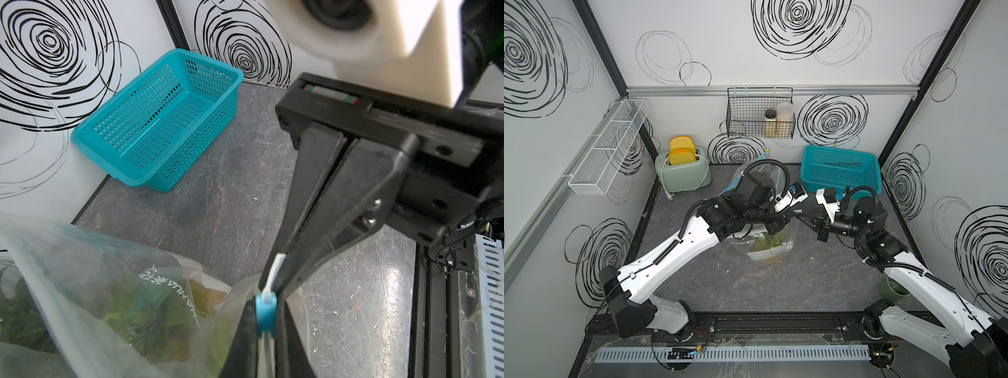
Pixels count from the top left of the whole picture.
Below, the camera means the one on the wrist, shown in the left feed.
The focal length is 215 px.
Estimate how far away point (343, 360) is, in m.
0.332
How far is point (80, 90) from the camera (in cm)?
48.2
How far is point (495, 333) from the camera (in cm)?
32.3
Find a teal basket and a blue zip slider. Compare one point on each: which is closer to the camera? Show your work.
Teal basket: at (159, 124), depth: about 61.4 cm
Blue zip slider: at (265, 315), depth: about 8.6 cm
Compare the depths: 8.6 < 61.4
Closer: blue zip slider
